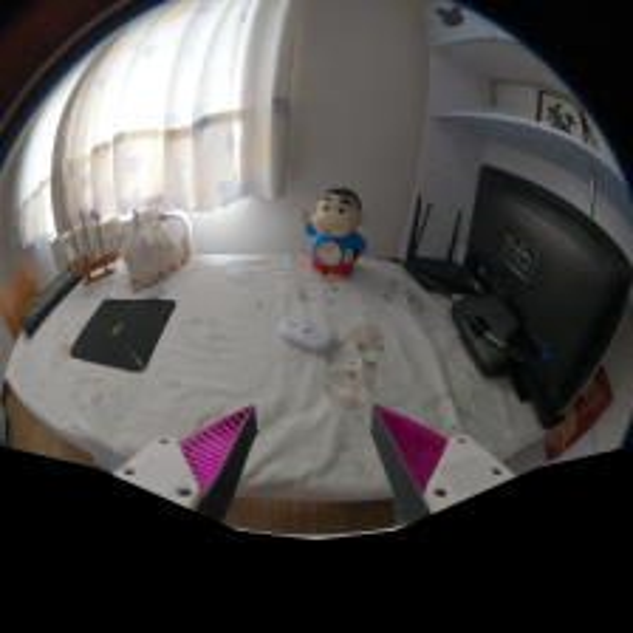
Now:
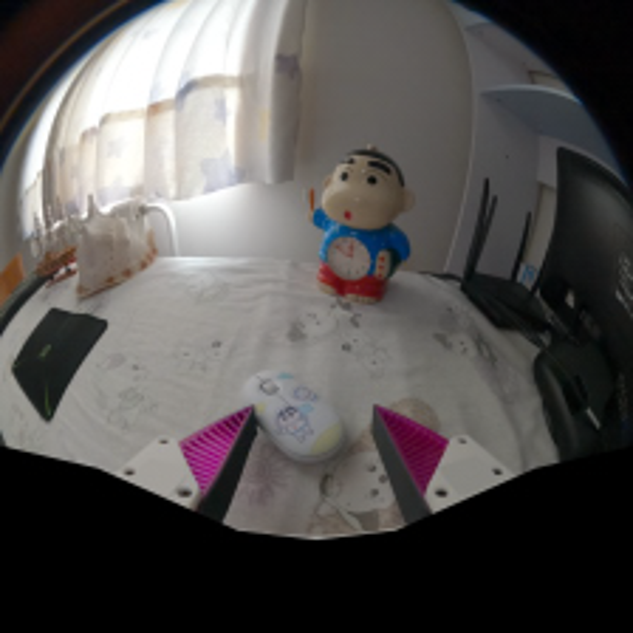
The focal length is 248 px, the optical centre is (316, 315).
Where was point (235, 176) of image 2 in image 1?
[241, 192]
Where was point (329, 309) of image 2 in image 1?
[318, 283]
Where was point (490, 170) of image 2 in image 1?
[434, 178]
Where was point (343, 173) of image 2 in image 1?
[324, 206]
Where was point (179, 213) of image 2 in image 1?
[195, 220]
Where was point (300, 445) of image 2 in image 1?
[316, 336]
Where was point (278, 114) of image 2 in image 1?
[275, 148]
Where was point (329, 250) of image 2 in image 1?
[317, 248]
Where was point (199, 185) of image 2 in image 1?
[217, 201]
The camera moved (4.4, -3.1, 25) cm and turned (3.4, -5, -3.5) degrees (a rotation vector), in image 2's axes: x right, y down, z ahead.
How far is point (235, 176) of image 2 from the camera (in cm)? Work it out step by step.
Match in image 1: (241, 192)
Lens distortion: too large to triangulate
Depth by eye ~ 54.5 cm
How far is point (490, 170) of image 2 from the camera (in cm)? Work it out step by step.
Match in image 1: (434, 178)
Lens distortion: too large to triangulate
Depth by eye ~ 44.4 cm
